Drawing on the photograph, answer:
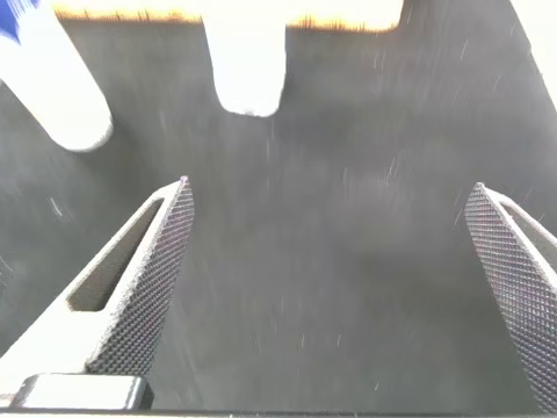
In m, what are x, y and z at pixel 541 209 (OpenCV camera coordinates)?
(0.208, 0.000, 0.283)

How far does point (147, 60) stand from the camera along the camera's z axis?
1.210 ft

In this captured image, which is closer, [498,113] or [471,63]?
[498,113]

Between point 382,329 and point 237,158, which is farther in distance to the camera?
point 237,158

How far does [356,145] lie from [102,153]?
0.694 ft

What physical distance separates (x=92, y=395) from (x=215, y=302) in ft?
0.641

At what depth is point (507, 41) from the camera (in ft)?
1.222

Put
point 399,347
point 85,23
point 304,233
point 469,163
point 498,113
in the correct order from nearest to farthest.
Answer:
point 399,347
point 304,233
point 469,163
point 498,113
point 85,23

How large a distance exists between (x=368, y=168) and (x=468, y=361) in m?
0.158

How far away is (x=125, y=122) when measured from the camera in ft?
1.100

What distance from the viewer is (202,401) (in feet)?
0.772

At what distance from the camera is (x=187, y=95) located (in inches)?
13.67

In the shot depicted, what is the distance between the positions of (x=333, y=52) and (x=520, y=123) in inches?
7.27

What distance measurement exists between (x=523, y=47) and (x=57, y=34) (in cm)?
41.4

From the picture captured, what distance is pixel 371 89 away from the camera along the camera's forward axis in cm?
34.6

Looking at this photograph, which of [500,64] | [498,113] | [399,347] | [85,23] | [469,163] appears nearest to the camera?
[399,347]

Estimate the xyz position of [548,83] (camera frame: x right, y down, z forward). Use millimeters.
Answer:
(259, -121, 344)

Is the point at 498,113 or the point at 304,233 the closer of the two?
the point at 304,233

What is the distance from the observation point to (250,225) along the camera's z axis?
0.287 m

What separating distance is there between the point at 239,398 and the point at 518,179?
270mm

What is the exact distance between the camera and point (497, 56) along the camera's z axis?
0.362 m

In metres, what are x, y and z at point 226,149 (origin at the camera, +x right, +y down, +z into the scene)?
(-0.043, -0.050, 0.319)

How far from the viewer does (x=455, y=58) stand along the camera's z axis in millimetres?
361
